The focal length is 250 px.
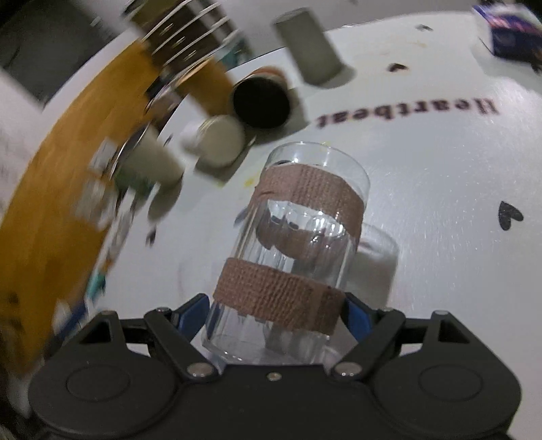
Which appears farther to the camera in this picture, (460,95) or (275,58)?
(275,58)

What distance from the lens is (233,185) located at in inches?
12.32

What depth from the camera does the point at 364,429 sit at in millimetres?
36

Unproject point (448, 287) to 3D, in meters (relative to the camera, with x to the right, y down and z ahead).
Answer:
(0.118, 0.036, 0.141)

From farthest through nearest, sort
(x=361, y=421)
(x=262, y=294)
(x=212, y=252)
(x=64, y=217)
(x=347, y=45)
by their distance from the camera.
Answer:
(x=64, y=217), (x=347, y=45), (x=212, y=252), (x=262, y=294), (x=361, y=421)

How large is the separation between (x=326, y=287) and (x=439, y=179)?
15.0cm

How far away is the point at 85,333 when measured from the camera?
0.064 metres

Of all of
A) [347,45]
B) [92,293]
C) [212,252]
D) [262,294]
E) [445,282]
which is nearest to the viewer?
[262,294]

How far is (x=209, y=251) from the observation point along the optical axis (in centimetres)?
28.1

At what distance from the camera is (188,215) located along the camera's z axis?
0.337m

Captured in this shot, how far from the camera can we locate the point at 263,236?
116 millimetres

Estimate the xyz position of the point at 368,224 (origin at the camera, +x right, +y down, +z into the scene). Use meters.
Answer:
(0.075, -0.009, 0.196)

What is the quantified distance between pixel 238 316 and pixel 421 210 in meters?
0.158

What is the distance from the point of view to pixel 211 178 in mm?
348

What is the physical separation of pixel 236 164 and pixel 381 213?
0.212 meters

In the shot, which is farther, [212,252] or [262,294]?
[212,252]

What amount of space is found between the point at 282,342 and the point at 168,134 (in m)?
0.616

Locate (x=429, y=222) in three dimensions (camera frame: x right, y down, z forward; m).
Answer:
(0.117, -0.010, 0.168)

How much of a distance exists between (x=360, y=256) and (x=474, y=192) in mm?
112

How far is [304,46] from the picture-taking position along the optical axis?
0.284 m

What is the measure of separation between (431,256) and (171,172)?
0.386 m

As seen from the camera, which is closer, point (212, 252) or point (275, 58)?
point (212, 252)

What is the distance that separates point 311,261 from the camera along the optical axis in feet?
0.364
